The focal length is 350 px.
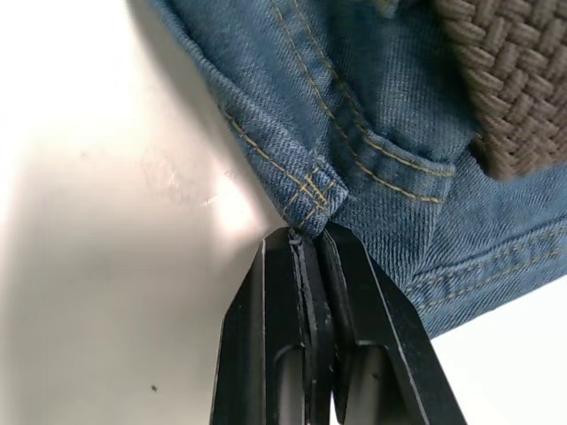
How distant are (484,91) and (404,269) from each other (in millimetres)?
46

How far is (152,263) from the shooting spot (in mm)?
94

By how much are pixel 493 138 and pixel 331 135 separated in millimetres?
39

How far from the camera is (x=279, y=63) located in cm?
8.9

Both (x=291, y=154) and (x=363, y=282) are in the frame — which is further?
(x=291, y=154)

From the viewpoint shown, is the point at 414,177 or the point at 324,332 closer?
the point at 324,332

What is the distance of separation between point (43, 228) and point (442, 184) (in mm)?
102

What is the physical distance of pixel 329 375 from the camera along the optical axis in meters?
0.06

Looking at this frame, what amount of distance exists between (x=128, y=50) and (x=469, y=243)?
10.8 cm

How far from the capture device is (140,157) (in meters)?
0.09

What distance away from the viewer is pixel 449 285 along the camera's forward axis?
9.9 centimetres

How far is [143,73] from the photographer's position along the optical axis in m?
0.09

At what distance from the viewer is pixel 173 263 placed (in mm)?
95

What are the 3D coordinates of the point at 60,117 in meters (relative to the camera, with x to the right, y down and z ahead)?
(-0.056, -0.022, 0.088)

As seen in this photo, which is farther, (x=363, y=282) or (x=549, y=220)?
(x=549, y=220)

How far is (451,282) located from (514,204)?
31 mm

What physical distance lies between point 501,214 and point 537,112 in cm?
4.0

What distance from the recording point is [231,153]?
0.10 meters

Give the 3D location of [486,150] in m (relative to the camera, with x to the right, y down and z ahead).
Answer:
(0.052, -0.014, 0.086)

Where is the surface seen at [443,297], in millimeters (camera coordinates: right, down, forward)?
(47, 27, 100)

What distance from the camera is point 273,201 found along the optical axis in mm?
90
